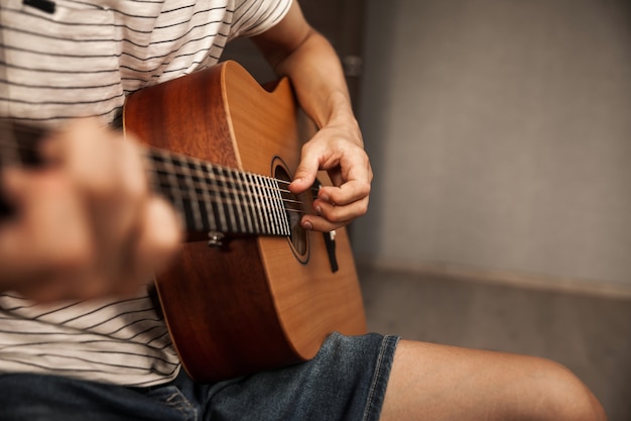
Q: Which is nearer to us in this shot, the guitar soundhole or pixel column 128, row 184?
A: pixel column 128, row 184
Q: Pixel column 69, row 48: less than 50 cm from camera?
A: No
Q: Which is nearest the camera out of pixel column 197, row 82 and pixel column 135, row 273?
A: pixel column 135, row 273
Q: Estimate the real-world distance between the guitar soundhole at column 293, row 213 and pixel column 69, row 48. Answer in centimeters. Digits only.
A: 27.4
